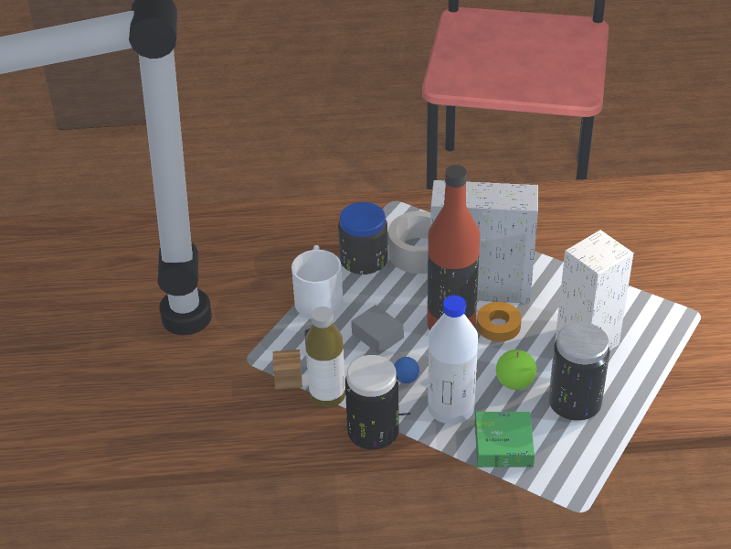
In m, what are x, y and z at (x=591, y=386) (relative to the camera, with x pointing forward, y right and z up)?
(1.773, 0.318, -0.157)

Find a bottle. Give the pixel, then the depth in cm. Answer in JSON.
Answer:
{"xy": [324, 360], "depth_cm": 178.8}

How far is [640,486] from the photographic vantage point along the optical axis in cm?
276.2

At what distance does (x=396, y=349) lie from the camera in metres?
1.941

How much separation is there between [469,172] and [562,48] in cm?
51.5

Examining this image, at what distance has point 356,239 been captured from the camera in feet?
6.596

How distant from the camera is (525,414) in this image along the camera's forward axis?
1801 mm

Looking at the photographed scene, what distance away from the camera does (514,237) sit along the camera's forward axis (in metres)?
1.916

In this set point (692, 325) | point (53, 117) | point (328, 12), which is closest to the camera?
point (692, 325)

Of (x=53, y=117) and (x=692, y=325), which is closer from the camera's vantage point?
(x=692, y=325)

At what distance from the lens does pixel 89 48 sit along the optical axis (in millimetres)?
1629

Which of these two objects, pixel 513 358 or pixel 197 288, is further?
pixel 197 288

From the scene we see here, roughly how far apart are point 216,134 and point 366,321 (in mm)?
1920

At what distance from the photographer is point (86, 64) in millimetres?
3631

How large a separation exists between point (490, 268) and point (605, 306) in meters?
0.207

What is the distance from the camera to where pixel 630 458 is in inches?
110.97

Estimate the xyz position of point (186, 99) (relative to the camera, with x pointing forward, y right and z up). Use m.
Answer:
(3.884, -0.549, 0.538)

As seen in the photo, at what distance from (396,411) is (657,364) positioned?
1.393ft
